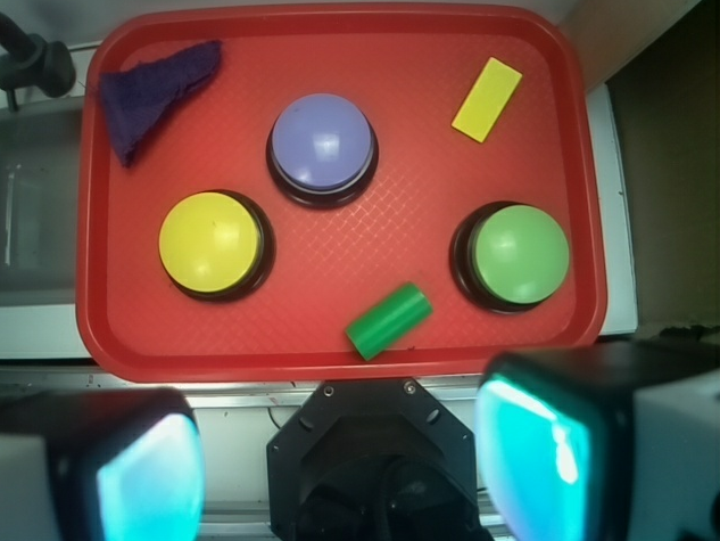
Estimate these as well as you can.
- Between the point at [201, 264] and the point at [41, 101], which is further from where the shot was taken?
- The point at [41, 101]
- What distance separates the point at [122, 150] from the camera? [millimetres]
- 287 mm
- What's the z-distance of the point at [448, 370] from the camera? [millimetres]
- 286 mm
